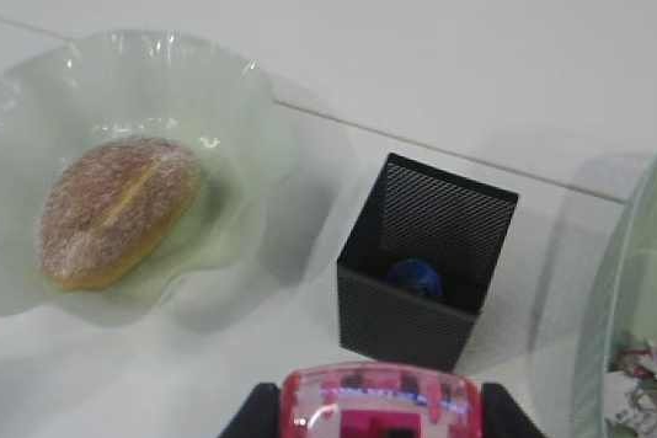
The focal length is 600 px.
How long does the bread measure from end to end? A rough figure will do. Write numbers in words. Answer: eleven centimetres
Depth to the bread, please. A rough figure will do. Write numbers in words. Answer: thirty-five centimetres
